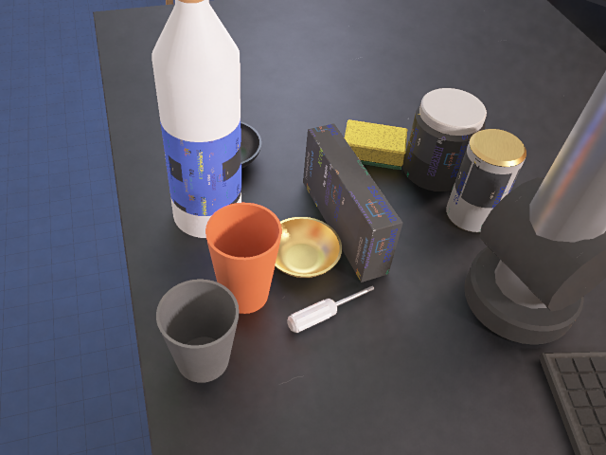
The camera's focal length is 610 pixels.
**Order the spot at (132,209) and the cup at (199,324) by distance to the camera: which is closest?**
cup at (199,324)

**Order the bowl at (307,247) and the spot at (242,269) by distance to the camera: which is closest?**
spot at (242,269)

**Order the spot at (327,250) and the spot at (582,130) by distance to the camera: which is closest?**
spot at (582,130)

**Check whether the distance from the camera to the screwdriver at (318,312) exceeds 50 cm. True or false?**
True

